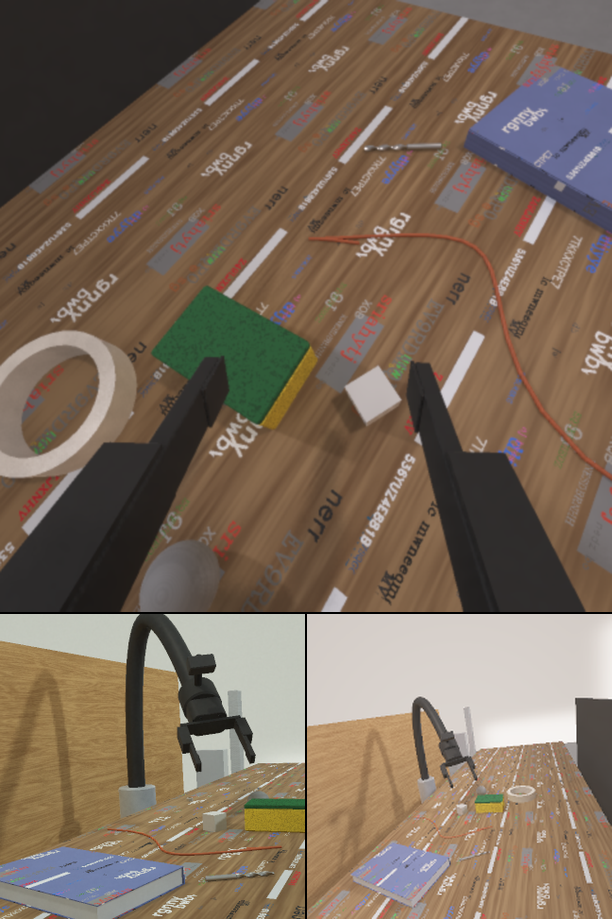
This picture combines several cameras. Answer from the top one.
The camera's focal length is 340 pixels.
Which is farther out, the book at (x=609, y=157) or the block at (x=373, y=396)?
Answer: The book is farther.
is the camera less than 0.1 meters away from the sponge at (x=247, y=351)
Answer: no
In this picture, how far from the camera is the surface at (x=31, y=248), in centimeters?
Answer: The surface at (x=31, y=248) sits about 35.2 centimeters away.
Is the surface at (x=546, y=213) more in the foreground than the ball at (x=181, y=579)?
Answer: no
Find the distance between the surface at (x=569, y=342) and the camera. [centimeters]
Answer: Estimated at 22.7 centimeters.
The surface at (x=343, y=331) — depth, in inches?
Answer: That's 10.3 inches.
